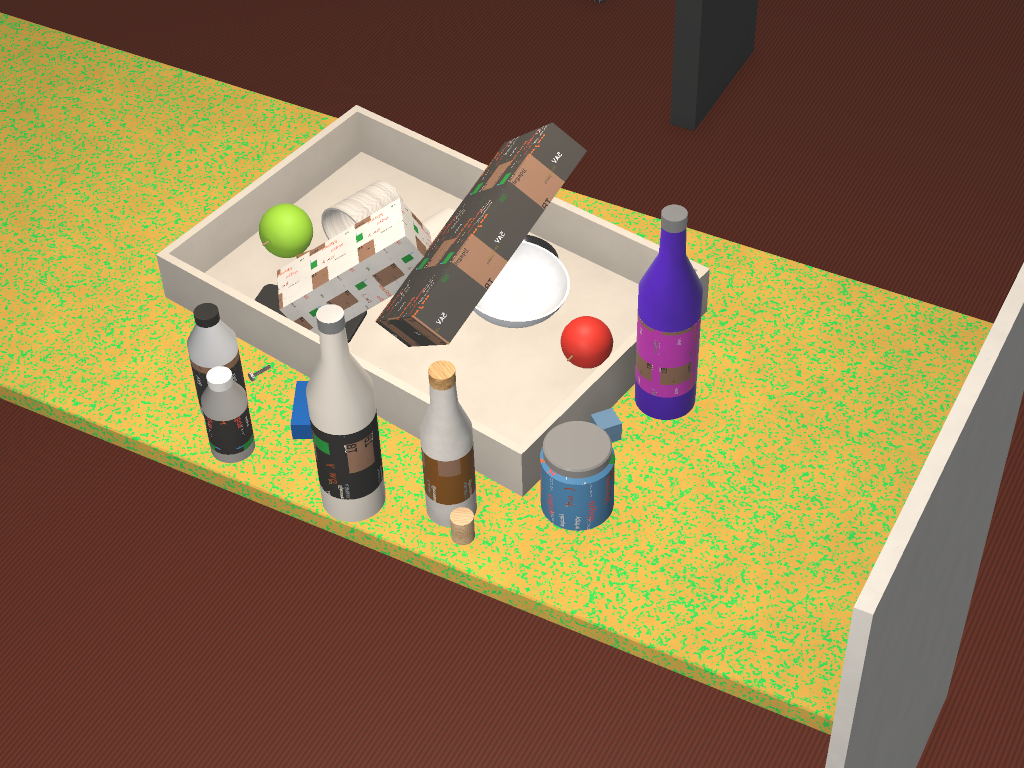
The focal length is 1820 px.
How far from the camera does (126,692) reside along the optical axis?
116.61 inches

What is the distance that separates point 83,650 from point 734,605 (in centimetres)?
138.8

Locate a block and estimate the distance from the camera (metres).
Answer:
(608, 423), 2.207 metres

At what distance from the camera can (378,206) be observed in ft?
8.005

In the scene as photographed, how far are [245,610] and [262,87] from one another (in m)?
1.494

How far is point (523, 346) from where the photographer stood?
2.342 meters

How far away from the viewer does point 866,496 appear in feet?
7.063

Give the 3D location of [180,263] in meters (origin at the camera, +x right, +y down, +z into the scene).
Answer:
(-0.431, -0.157, 2.363)

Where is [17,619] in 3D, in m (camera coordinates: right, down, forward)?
(-0.837, 0.398, 3.072)

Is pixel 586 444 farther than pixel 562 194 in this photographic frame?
No

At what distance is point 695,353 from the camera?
2.191 m

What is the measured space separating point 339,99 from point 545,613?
2253mm

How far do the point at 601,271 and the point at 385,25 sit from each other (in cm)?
201.6

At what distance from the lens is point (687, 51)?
383.2 cm

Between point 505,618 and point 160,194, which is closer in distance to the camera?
point 160,194

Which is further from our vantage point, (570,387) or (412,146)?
(412,146)

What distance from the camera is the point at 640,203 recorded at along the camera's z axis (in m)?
3.803

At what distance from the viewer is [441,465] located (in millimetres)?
2059
